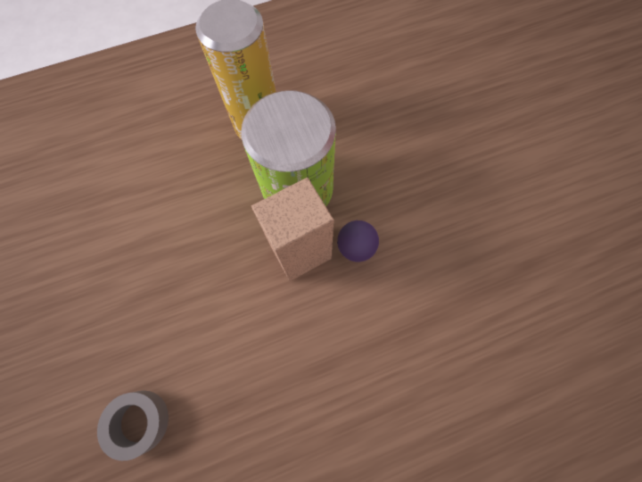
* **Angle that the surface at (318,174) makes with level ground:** 90 deg
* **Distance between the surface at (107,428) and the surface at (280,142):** 10.7 in
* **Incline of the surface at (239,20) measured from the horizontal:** 0 deg
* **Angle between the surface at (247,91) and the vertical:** 0 deg
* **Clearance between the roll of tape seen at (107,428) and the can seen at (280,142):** 7.8 in
